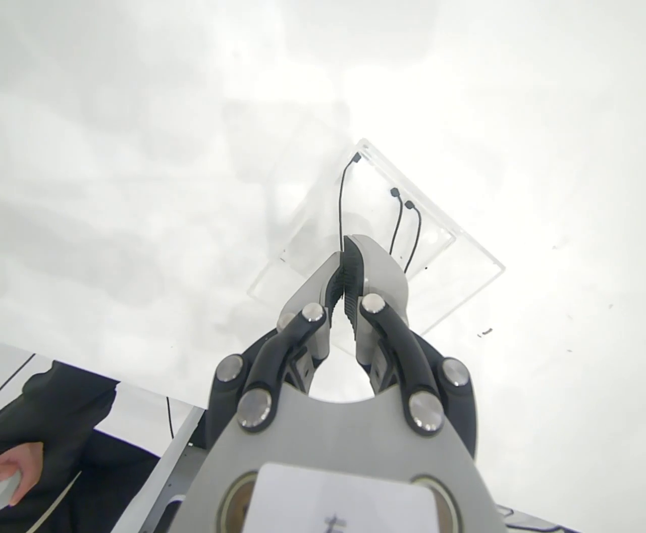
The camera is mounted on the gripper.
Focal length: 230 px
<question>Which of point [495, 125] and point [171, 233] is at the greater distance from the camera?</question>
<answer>Point [171, 233].</answer>
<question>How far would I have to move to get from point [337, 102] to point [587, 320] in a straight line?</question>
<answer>24 cm.</answer>
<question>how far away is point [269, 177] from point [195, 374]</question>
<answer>19 cm.</answer>
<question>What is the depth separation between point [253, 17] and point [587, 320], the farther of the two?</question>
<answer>7 cm.</answer>
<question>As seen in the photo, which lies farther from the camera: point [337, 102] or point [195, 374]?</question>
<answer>Point [195, 374].</answer>
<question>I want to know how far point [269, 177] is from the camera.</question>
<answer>13 cm.</answer>
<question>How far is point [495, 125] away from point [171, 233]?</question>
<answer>20 cm.</answer>
